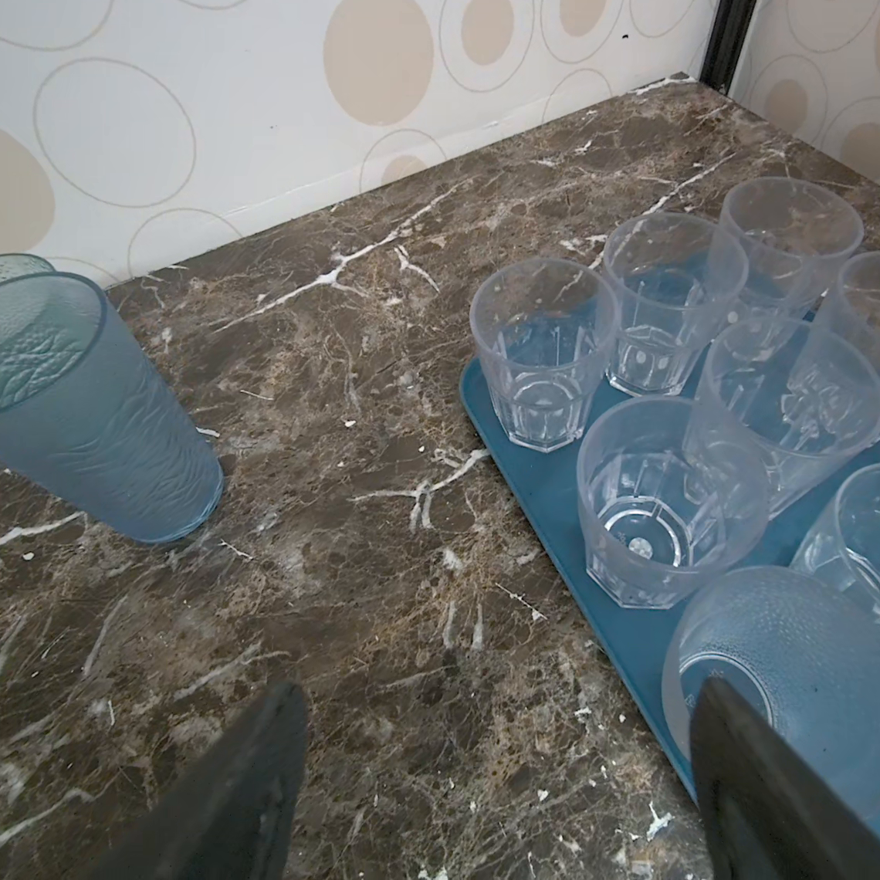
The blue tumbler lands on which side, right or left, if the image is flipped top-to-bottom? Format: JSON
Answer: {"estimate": "left"}
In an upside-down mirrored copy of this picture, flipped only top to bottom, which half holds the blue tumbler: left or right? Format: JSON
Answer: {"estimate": "left"}
